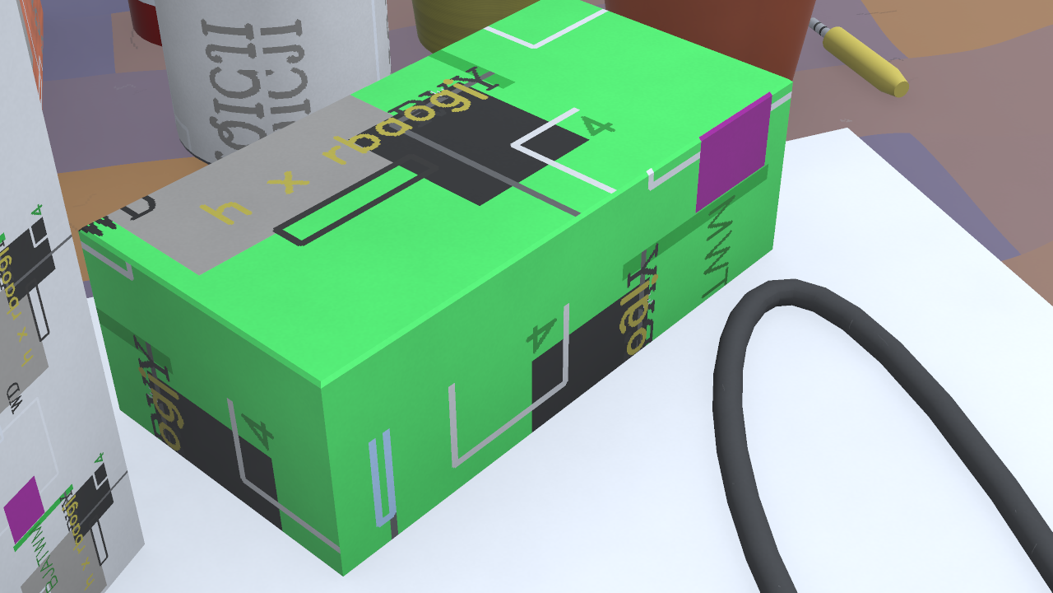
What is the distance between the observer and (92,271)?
30.8cm

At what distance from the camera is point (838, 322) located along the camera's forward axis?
35.5cm

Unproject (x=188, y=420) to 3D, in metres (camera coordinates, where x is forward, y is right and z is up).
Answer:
(0.309, -0.073, -0.027)

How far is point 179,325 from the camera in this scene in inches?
11.44

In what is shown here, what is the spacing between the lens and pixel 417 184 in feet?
1.035

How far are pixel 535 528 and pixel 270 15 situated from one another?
0.538 ft

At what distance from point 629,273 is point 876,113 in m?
0.156

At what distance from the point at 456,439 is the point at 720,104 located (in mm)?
106

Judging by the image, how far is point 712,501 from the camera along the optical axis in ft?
1.018

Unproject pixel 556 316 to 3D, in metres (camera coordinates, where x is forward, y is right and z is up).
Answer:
(0.314, 0.007, -0.004)

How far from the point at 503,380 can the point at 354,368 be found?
1.96 inches

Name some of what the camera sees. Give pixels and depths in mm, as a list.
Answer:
- plug (861,59): 463 mm

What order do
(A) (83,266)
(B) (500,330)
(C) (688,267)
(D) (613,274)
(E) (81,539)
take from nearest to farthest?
(E) (81,539)
(B) (500,330)
(D) (613,274)
(C) (688,267)
(A) (83,266)

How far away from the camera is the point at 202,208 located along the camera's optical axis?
1.011ft

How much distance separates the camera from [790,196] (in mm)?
406

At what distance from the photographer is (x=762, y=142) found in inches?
13.95

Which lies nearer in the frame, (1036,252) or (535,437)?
(535,437)

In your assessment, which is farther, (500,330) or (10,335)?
(500,330)
